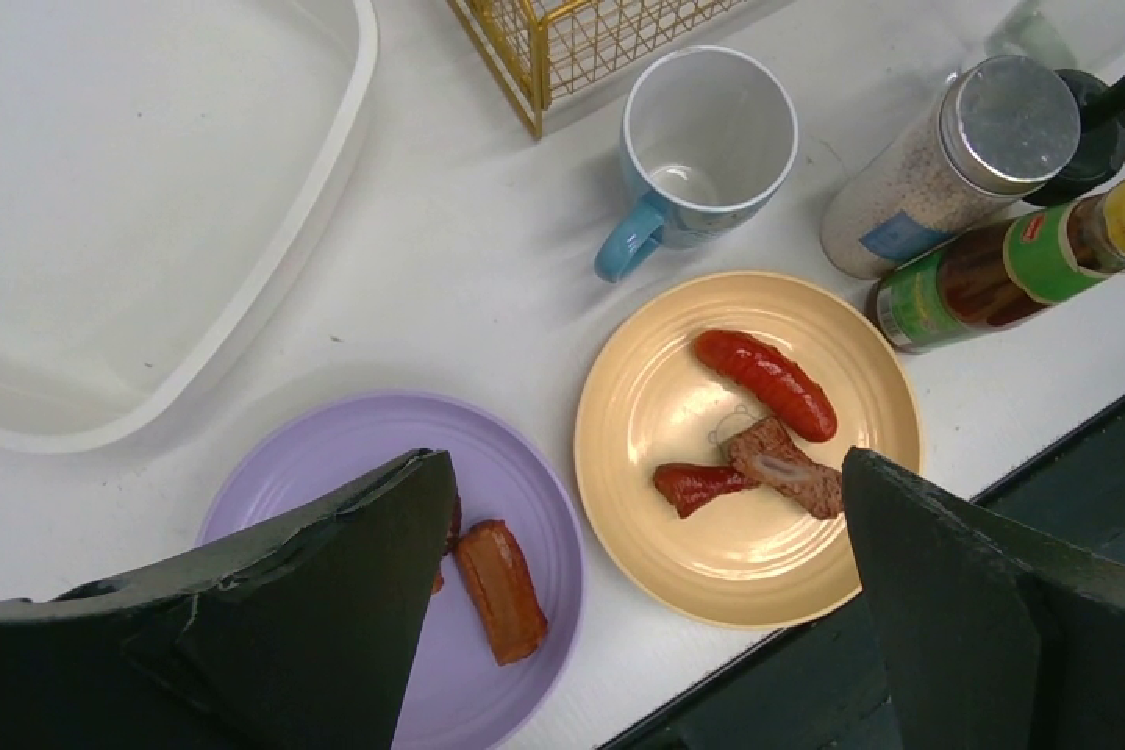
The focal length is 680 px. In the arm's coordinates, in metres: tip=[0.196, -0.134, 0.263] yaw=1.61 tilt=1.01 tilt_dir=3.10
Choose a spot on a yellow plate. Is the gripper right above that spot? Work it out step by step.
Yellow plate: pixel (652, 391)
Spot straight below the gripper: (596, 466)
Offset right in the image: about 0.033 m
Offset up in the image: about 0.043 m
Image right, in the arm's axes = (cos(yaw), sin(yaw)) = (cos(1.61), sin(1.61)) = (-0.039, 0.999)
Image up, in the arm's axes = (-sin(yaw), cos(yaw)) = (-0.999, -0.039)
Move = offset right * image right + offset up * image up = 0.033 * (-0.039, 0.999) + 0.043 * (-0.999, -0.039) = (-0.044, 0.031) m
New position = tip + move = (0.196, -0.134) + (-0.044, 0.031) = (0.152, -0.103) m
Length of the move = sqrt((-0.044)^2 + 0.031^2) = 0.054 m
Lined up (within 0.02 m)? 0.054 >= 0.02, so no
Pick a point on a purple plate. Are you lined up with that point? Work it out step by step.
Purple plate: pixel (339, 453)
Spot straight below the gripper: (596, 466)
Offset right in the image: about -0.138 m
Offset up in the image: about 0.006 m
Image right, in the arm's axes = (cos(yaw), sin(yaw)) = (cos(1.61), sin(1.61)) = (-0.039, 0.999)
Image up, in the arm's axes = (-sin(yaw), cos(yaw)) = (-0.999, -0.039)
Move = offset right * image right + offset up * image up = -0.138 * (-0.039, 0.999) + 0.006 * (-0.999, -0.039) = (-0.001, -0.138) m
New position = tip + move = (0.196, -0.134) + (-0.001, -0.138) = (0.195, -0.272) m
Length of the move = sqrt((-0.001)^2 + (-0.138)^2) = 0.138 m
Lined up (within 0.02 m)? 0.138 >= 0.02, so no
